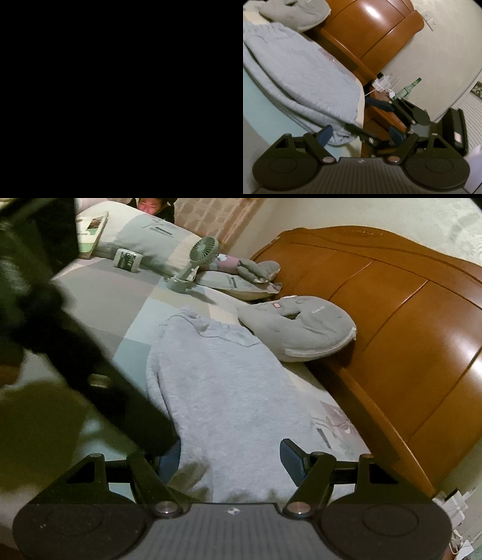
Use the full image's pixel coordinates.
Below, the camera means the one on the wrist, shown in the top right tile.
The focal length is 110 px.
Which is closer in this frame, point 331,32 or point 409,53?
point 331,32

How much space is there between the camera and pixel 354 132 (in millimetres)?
171

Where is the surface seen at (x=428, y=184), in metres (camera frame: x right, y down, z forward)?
(0.032, 0.039, 0.034)

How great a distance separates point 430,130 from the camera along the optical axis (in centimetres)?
16.6

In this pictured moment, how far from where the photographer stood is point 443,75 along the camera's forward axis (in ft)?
2.412

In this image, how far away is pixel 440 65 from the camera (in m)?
0.704

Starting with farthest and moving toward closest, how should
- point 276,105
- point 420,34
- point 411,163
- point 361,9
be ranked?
1. point 420,34
2. point 361,9
3. point 276,105
4. point 411,163

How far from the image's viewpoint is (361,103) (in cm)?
40.1

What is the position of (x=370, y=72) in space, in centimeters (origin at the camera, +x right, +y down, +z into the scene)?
(4.6, -14.4, 55.1)

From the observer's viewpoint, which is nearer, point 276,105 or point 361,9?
point 276,105

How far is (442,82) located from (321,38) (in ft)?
3.099

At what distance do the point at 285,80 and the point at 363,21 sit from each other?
19.73 inches

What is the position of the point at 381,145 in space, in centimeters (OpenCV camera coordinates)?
(2.9, 6.4, 14.9)

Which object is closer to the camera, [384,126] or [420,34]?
[384,126]

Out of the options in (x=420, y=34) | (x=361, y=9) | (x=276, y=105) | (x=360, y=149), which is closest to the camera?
(x=276, y=105)

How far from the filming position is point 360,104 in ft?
1.293

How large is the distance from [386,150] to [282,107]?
0.546 feet

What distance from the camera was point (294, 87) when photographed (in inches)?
5.97

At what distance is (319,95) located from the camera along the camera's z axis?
0.197 m

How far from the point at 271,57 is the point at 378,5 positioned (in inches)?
22.84

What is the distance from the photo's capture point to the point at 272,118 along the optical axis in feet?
0.400

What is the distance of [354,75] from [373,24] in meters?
0.288

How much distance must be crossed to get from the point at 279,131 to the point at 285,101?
0.143 feet
